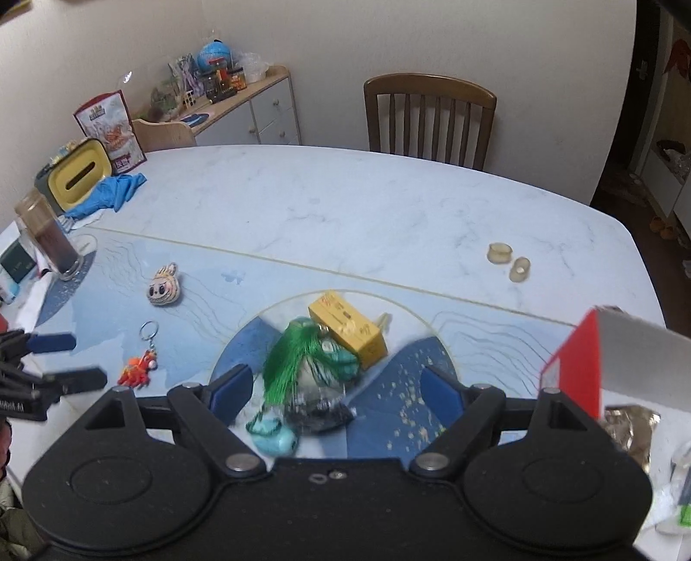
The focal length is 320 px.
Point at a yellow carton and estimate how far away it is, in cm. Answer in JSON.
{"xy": [349, 326], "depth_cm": 29.4}
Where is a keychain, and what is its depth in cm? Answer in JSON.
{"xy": [135, 374], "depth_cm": 29.6}
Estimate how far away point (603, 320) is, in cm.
19.2
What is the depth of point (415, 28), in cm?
77.9
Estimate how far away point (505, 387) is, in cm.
27.1
